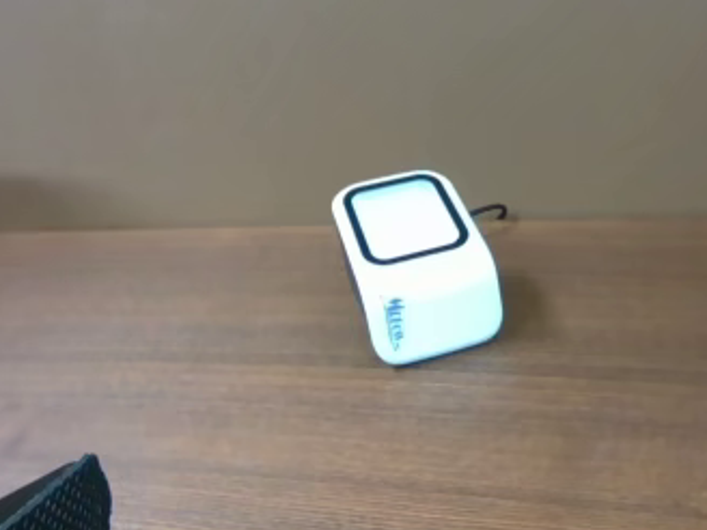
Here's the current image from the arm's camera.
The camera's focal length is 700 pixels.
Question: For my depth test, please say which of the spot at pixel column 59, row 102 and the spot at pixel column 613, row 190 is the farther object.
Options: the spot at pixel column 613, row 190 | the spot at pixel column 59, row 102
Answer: the spot at pixel column 59, row 102

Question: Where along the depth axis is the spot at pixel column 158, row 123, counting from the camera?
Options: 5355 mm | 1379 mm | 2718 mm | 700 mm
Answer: 700 mm

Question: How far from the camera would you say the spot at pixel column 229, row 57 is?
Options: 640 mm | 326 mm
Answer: 640 mm

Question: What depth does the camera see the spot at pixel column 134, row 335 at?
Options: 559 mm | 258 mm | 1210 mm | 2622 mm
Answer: 559 mm

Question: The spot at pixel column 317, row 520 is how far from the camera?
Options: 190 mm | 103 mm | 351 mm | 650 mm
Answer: 351 mm

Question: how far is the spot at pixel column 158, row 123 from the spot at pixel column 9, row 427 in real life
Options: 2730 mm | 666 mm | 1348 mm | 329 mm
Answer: 329 mm

